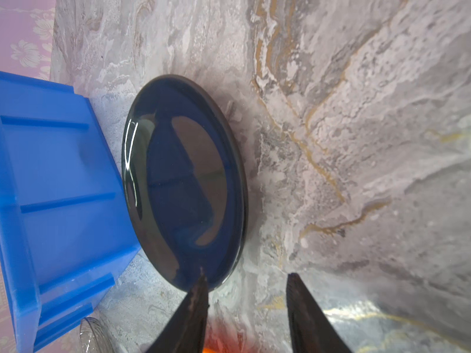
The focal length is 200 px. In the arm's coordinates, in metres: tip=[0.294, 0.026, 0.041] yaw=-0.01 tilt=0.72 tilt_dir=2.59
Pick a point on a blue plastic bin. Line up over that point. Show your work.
Blue plastic bin: at (67, 241)
Going straight down, the gripper lands at: (278, 257)
Offset right in the picture ≈ -0.163 m
Offset up in the picture ≈ -0.014 m (as if seen from straight overhead; perspective puts the point's pixel above the landing spot)
Picture right, in the arm's axes = (cos(yaw), sin(yaw)) = (cos(-0.01), sin(-0.01)) = (1.000, -0.010)
Picture up, in the arm's axes = (-sin(yaw), cos(yaw)) = (0.010, 1.000)
Move = offset right × picture right + offset up × picture up = -0.163 × (1.000, -0.010) + (-0.014) × (0.010, 1.000) = (-0.163, -0.012) m
New position = tip + move = (0.294, 0.026) + (-0.163, -0.012) = (0.131, 0.014) m
Length of the move = √((-0.163)² + (-0.012)²) = 0.163 m
Already lined up (within 0.02 m)? 0.163 ≥ 0.02, so no
